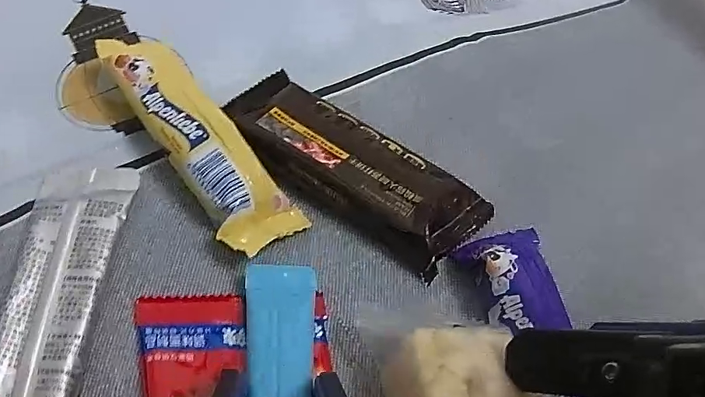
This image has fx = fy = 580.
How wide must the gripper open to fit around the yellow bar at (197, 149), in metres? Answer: 0.027 metres
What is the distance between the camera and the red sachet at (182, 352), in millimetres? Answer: 176 millimetres
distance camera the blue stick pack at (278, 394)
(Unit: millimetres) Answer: 153 millimetres
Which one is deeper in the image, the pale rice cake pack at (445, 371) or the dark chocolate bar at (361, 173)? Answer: The dark chocolate bar
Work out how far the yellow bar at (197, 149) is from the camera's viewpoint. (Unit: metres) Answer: 0.212 metres
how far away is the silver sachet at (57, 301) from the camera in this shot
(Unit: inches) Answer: 7.1 inches
